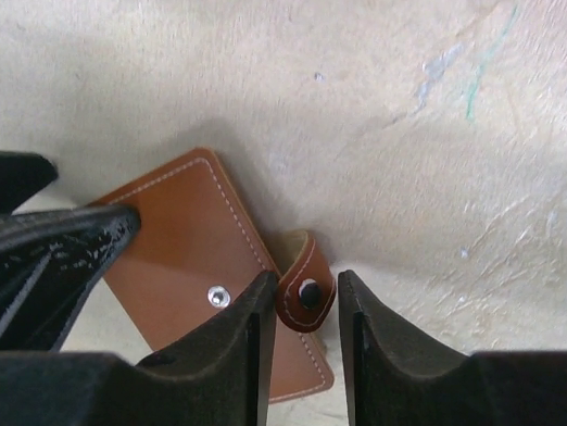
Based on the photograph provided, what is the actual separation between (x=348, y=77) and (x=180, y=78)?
0.058 metres

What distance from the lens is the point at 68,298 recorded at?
0.461 ft

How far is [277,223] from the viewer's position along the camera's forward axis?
0.165 m

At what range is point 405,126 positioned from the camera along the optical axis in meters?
0.138

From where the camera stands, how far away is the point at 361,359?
0.083 meters

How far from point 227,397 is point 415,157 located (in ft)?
0.344

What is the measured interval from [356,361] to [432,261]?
0.077m

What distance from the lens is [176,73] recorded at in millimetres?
152

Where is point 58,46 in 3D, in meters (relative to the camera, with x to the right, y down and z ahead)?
(-0.080, -0.059, 0.159)

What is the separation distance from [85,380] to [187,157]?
0.121m

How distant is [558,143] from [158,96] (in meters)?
0.135

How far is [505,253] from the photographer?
14.6 cm

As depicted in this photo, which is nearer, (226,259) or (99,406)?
(99,406)

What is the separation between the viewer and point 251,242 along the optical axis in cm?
15.2

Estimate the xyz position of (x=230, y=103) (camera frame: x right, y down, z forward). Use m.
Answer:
(-0.018, -0.038, 0.151)

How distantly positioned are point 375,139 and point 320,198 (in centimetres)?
2.9

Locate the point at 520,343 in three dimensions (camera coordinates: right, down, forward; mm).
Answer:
(93, 51, 158)

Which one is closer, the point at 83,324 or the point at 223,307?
the point at 223,307

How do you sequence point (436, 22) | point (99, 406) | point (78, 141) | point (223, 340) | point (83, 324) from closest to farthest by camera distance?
point (99, 406) < point (223, 340) < point (436, 22) < point (78, 141) < point (83, 324)

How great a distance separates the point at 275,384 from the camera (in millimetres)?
168

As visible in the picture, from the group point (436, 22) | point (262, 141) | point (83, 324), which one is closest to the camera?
point (436, 22)

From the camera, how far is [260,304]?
0.354 feet

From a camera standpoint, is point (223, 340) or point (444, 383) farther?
point (223, 340)
